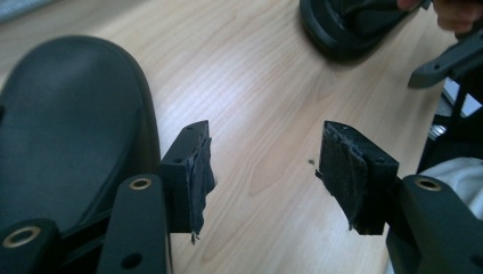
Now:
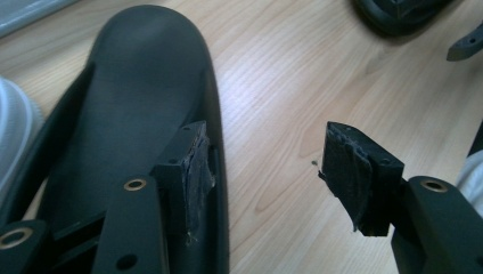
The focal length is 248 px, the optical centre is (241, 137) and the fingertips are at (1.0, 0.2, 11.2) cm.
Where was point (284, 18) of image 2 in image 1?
[234, 44]
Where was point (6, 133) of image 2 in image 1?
out of view
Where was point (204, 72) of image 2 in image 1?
[140, 110]
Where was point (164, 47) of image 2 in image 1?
[93, 84]
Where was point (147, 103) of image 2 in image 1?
[71, 151]
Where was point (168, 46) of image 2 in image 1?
[97, 83]
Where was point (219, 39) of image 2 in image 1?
[162, 69]
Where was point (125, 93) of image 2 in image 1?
[44, 141]
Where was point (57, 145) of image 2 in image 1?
out of view
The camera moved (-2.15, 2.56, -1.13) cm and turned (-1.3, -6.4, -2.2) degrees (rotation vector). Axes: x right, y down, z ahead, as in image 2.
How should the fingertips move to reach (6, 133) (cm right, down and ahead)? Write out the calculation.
Same point in image 1: out of view, so can't triangulate
Depth by eye ≈ 14.1 cm
Right of the camera = (x - centre x) · depth / focal length = (6 - 241) · 14.1 / 248 = -13.4 cm
Down from the camera = (y - centre y) · depth / focal length = (133 - 137) · 14.1 / 248 = -0.2 cm
Offset = (right, down, depth) - fingertips = (-13.4, -0.2, 14.1) - (1.0, 0.2, 11.2) = (-14.4, -0.4, 2.9) cm
Is that point where the fingertips would close? no
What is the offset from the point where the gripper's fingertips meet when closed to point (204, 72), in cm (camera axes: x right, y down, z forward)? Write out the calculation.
Same point in image 1: (140, 110)
Lens distortion: small
With the camera's turn undone = (140, 110) rotated by (1.3, 6.4, 2.2) degrees = (172, 102)
Shift in x = 172 - 204 = -32 px
Pixels from centre = 172 - 241 = -69 px
Depth = (focal length · move right - pixels from centre · move ahead) / shift = (248 · (-2.15) - (-69) · (-1.13)) / (-32) = (-533.2 - 77.97) / (-32) = -611.17 / (-32) = 19.1 cm
Right of the camera = (x - centre x) · depth / focal length = (204 - 241) · 19.1 / 248 = -2.8 cm
Down from the camera = (y - centre y) · depth / focal length = (72 - 137) · 19.1 / 248 = -5.0 cm
Offset = (right, down, depth) - fingertips = (-2.8, -5.0, 19.1) - (1.0, 0.2, 11.2) = (-3.8, -5.2, 7.9) cm
Is that point where the fingertips would close? no
